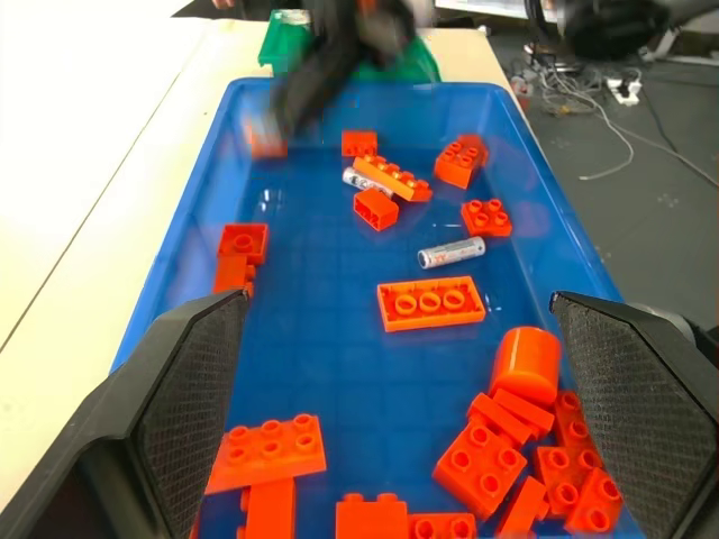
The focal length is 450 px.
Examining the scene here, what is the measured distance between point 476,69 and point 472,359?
423 mm

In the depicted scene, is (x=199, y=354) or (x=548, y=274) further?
(x=548, y=274)

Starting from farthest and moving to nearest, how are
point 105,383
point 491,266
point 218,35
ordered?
1. point 218,35
2. point 491,266
3. point 105,383

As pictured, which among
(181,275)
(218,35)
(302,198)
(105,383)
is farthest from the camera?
(218,35)

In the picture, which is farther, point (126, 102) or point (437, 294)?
point (126, 102)

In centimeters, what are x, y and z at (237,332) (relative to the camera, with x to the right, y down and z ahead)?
(-2.6, 1.3, 9.6)

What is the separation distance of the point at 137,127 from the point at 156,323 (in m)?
0.407

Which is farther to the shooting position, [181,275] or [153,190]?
[153,190]

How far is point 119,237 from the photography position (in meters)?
0.312

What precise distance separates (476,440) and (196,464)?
0.532ft

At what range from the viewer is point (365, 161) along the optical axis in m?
0.344

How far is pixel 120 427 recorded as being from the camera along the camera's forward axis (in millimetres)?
55

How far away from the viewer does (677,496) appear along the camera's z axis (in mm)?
63

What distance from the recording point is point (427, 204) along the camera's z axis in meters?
0.341

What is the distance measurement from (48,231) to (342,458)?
26.7cm

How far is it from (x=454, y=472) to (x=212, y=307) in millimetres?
152

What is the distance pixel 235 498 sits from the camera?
0.192 meters

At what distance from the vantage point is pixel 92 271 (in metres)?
0.291

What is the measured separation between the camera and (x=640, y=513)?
0.071 metres

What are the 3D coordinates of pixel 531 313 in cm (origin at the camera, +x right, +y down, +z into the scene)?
(10.6, 2.4, 27.0)

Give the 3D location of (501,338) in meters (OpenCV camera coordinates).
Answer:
(0.084, 0.038, 0.260)

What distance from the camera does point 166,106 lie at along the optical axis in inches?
17.49

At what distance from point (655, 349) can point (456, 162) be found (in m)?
0.304
